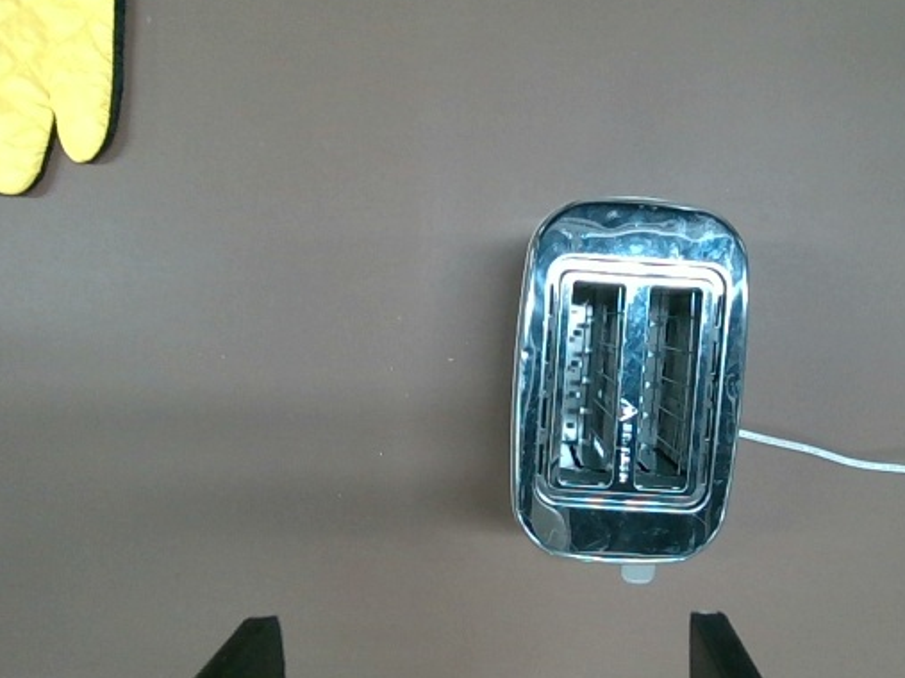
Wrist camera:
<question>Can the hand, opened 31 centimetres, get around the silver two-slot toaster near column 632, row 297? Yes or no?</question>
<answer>Yes.</answer>
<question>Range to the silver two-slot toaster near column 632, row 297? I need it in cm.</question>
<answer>46.2 centimetres.</answer>
